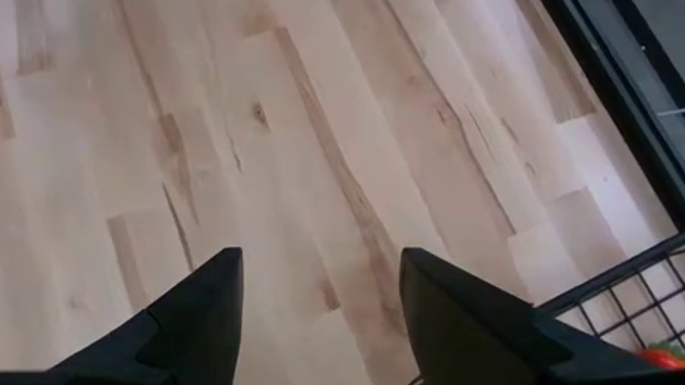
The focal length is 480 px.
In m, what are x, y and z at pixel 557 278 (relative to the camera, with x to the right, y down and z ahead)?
(0.155, 0.063, 0.372)

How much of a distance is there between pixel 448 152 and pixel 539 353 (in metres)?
0.33

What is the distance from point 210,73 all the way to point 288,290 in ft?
0.57

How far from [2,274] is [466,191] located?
330mm

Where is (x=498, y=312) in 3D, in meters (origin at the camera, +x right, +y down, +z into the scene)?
(0.023, 0.018, 0.076)

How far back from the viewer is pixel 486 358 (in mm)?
74

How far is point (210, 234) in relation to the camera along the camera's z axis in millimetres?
329

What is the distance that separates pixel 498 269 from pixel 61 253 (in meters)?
0.30

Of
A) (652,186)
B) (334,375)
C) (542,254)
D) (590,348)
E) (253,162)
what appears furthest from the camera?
(652,186)

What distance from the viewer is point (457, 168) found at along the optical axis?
1.257ft

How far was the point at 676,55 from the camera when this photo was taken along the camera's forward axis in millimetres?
1585

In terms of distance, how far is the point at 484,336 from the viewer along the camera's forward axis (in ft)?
0.24

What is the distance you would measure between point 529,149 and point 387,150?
0.12m

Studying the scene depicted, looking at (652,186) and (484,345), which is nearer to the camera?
(484,345)

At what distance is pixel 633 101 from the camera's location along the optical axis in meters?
0.41

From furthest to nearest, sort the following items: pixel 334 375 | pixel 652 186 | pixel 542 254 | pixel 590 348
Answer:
pixel 652 186 > pixel 542 254 > pixel 334 375 > pixel 590 348

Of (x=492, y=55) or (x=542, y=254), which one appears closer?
(x=542, y=254)

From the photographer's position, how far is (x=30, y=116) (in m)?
0.33

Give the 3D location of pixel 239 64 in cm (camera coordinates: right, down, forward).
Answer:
(-8.1, -10.0, 37.2)

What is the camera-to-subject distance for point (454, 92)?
1.325ft

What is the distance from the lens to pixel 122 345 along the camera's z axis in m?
0.06

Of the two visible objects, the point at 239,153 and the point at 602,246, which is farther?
the point at 602,246
